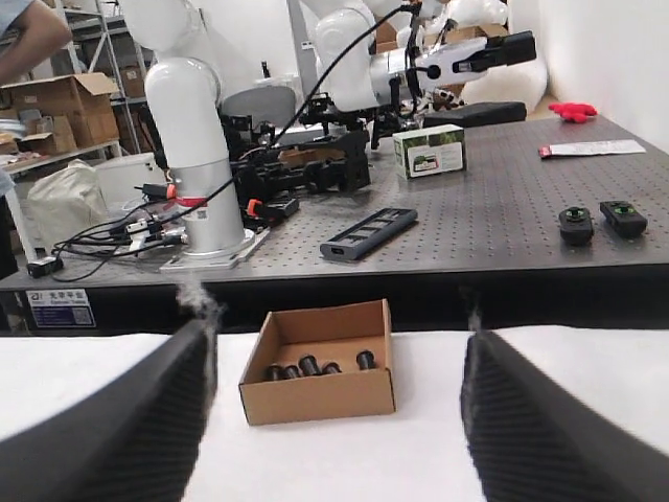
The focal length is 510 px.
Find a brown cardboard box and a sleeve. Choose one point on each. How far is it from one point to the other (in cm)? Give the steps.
Brown cardboard box: at (131, 75), depth ≈ 525.3 cm
Sleeve: at (7, 18), depth ≈ 115.0 cm
Difference across the image ≈ 176.5 cm
Depth difference = 525.3 - 115.0 = 410.3 cm
Straight-line distance = √(difference across the image² + depth difference²) = √(176.5² + 410.3²) = 446.7 cm
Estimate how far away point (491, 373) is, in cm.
10.3
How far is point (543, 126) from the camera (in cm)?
153.9
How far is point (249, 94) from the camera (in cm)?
306.6
